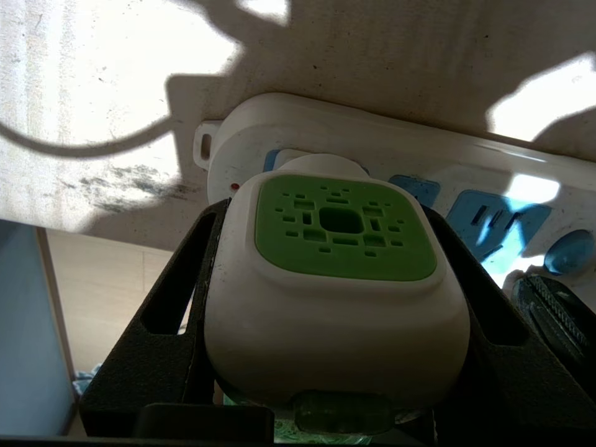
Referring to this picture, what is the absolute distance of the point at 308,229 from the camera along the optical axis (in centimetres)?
8.1

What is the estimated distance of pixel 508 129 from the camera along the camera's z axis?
15.6 cm

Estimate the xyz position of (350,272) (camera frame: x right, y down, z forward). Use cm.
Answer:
(0.9, 0.9, 7.4)

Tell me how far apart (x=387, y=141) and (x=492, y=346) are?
74mm

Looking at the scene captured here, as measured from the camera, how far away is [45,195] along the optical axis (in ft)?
0.575

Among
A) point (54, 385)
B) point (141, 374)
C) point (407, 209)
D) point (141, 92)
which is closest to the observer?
point (141, 374)

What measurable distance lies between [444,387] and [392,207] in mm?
37

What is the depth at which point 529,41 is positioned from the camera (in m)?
0.137

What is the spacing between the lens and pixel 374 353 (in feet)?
0.229

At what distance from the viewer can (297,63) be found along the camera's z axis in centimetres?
14.0

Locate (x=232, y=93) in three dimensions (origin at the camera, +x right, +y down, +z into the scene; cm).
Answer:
(-2.4, -4.7, 14.6)

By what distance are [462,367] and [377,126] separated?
0.271ft

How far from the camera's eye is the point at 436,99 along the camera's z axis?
0.149 meters

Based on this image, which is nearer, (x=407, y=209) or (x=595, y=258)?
(x=407, y=209)

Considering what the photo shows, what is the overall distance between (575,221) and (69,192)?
0.669 ft

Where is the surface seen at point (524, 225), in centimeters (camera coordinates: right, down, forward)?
(8.2, 0.1, 14.9)

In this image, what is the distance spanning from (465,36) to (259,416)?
0.437 ft

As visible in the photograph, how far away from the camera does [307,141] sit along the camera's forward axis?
12.7 cm

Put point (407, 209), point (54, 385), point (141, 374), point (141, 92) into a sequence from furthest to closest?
point (54, 385)
point (141, 92)
point (407, 209)
point (141, 374)

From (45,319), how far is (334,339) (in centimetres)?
123.2

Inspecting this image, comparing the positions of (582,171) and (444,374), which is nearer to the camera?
(444,374)

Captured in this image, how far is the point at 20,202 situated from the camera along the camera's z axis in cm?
17.9

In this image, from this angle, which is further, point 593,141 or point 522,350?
point 593,141
